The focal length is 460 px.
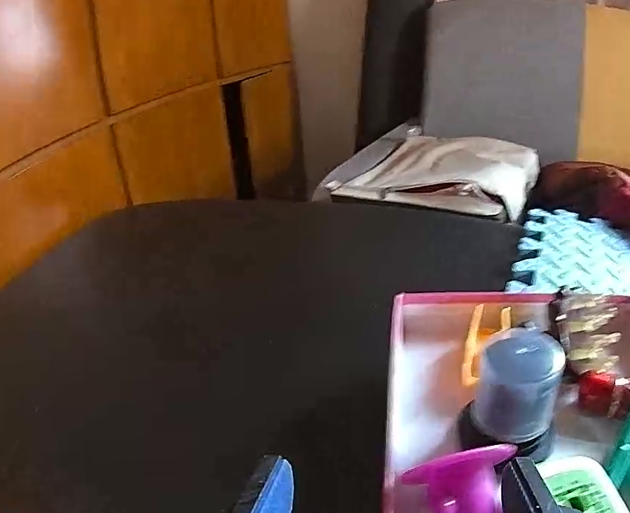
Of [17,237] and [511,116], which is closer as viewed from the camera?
[17,237]

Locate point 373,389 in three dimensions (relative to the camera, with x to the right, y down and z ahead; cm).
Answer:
(3.9, 9.0, 29.7)

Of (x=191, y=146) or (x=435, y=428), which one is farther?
(x=191, y=146)

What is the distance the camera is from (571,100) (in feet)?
2.850

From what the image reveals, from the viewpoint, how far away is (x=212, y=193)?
1.180m

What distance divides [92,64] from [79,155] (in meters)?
0.187

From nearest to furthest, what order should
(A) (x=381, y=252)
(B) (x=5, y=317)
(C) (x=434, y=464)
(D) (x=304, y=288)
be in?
1. (C) (x=434, y=464)
2. (D) (x=304, y=288)
3. (A) (x=381, y=252)
4. (B) (x=5, y=317)

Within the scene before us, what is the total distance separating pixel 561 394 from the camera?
0.807ft

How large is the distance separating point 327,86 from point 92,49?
834mm

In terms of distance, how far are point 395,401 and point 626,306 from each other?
0.199m

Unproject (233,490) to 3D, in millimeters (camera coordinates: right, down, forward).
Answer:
(-53, 135, 242)

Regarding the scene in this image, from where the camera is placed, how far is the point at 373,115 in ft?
3.883

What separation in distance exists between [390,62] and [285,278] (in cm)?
87.9

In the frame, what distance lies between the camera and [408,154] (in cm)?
83.6

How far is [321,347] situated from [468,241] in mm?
220

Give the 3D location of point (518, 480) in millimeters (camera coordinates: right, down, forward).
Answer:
(47, 51, 88)

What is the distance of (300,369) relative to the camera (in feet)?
1.082

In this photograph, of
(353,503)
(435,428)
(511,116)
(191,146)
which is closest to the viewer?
(353,503)

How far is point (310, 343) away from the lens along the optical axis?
0.356 meters

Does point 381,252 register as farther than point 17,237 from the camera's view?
No

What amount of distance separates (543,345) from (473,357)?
0.245 ft

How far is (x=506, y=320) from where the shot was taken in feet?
0.934

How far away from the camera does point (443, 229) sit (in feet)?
1.678
